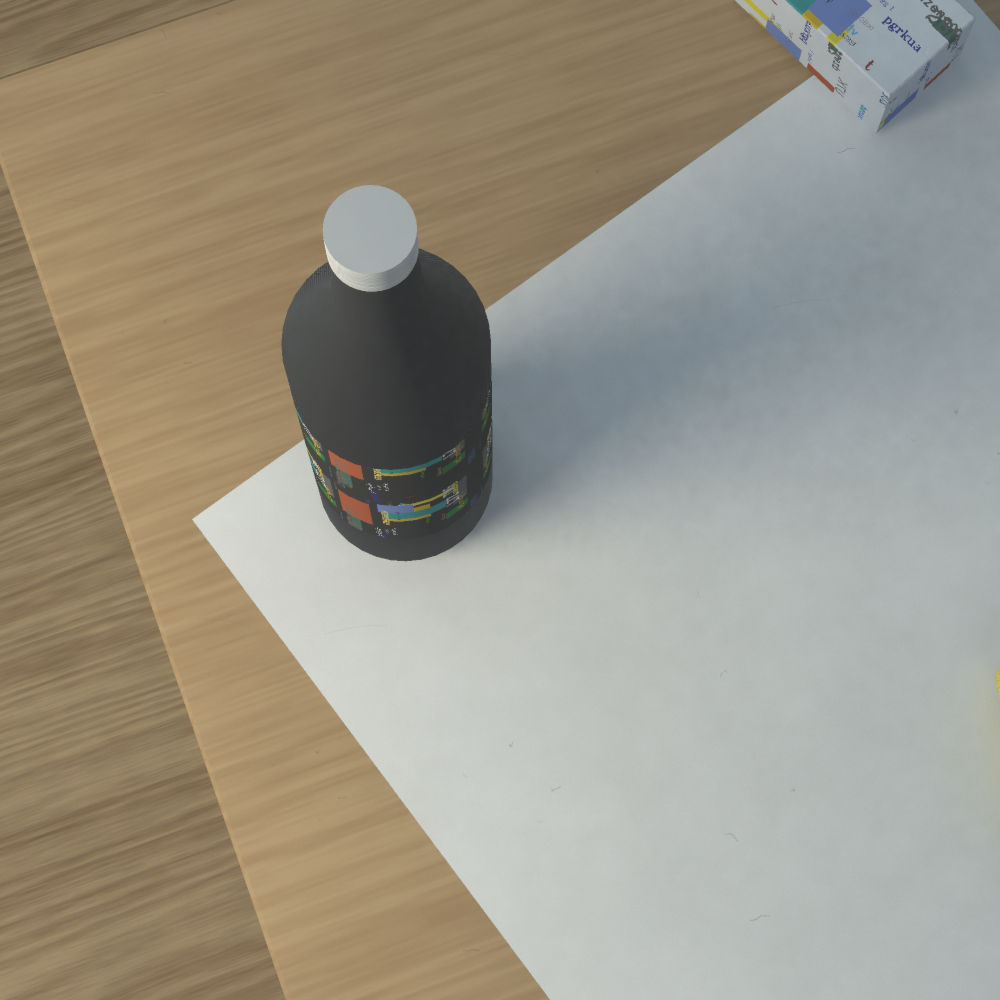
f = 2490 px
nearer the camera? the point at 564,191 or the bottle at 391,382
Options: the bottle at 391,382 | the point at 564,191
the bottle at 391,382
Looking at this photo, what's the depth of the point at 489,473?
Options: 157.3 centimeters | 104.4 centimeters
104.4 centimeters
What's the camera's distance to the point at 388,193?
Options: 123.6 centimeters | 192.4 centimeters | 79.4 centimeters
79.4 centimeters
